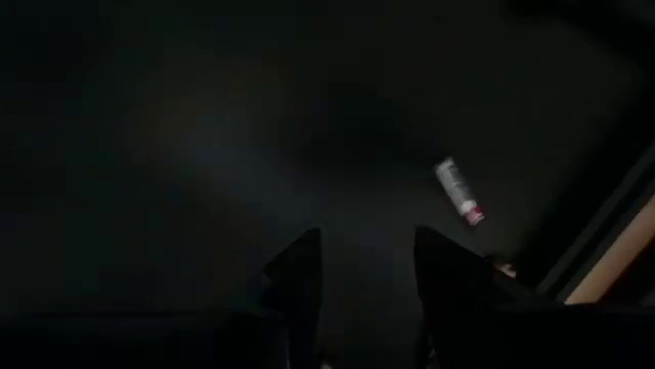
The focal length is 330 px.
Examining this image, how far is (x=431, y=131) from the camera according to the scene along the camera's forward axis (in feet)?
0.600

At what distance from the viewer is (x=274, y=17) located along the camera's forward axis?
0.174m

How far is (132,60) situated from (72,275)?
0.148 meters

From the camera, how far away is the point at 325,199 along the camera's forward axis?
195 mm

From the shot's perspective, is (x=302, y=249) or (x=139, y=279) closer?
(x=302, y=249)

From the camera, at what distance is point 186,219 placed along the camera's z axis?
8.00 inches

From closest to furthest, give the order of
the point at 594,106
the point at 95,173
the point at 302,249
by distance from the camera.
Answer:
the point at 302,249, the point at 594,106, the point at 95,173

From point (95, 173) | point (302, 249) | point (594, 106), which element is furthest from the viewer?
point (95, 173)

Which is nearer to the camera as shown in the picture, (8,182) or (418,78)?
(418,78)

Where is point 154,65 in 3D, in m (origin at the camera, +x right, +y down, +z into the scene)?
(-0.099, -0.067, 0.183)

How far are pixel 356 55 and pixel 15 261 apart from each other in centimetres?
25.8

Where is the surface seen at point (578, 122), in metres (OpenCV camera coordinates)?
(0.135, -0.034, 0.177)

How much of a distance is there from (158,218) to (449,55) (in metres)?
0.195

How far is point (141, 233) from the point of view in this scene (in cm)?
20.7

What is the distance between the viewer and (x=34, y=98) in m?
0.191

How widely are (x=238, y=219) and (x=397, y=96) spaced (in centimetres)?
11.8

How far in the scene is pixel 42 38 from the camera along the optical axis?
0.183m

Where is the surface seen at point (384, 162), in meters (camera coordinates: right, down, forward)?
(0.030, -0.013, 0.188)

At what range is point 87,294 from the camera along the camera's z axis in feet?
0.721

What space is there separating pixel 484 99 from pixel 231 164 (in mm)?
147

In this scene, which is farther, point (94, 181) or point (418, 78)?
point (94, 181)

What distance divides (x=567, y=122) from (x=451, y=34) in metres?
0.080

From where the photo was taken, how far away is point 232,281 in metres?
0.211
